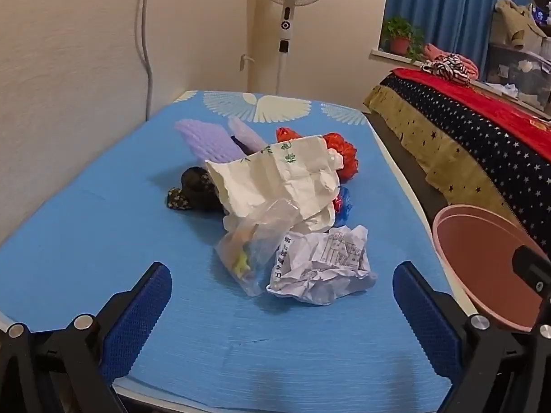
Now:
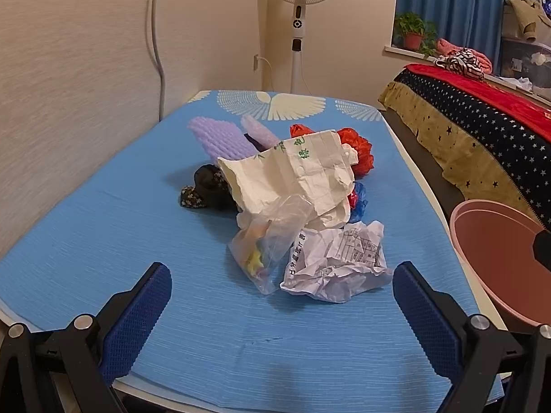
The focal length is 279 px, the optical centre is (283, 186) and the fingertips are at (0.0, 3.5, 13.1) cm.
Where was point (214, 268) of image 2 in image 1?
[201, 270]
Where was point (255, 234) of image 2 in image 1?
[242, 237]
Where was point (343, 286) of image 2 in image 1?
[328, 289]
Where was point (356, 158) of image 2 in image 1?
[341, 163]
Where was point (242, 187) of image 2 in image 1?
[229, 191]
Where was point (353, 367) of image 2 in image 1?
[338, 367]
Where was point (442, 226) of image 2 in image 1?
[425, 231]
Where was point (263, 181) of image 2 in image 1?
[250, 184]
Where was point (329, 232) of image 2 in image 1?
[314, 236]
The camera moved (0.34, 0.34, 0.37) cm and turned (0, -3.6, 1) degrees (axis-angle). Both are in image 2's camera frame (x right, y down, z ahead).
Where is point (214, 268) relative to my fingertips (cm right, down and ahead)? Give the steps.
Same point in image 1: (201, 270)
Lens distortion: small
Without the rotation = (201, 270) rotated by (0, 3.6, -1) degrees = (221, 270)
Disparity in x = 221 - 214 = 7 px, too small to triangulate
Depth ≈ 22.9 cm
Right of the camera ≈ -5.9 cm
Down from the camera ≈ 7.2 cm
Offset = (right, down, depth) - fingertips = (-5.9, 7.2, 22.9) - (0.0, 3.5, 13.1) = (-5.9, 3.7, 9.8) cm
Between the fingers? no
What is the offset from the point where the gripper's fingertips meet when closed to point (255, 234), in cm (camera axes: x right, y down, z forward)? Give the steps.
Same point in image 1: (242, 237)
Lens distortion: small
Without the rotation = (242, 237) rotated by (0, 3.6, -1) degrees = (261, 237)
Disparity in x = 261 - 255 = 6 px, too small to triangulate
Depth ≈ 21.5 cm
Right of the camera = (x - centre x) × depth / focal length = (255 - 283) × 21.5 / 279 = -2.2 cm
Down from the camera = (y - centre y) × depth / focal length = (234 - 186) × 21.5 / 279 = 3.7 cm
Offset = (right, down, depth) - fingertips = (-2.2, 3.7, 21.5) - (0.0, 3.5, 13.1) = (-2.2, 0.2, 8.4) cm
Between the fingers? no
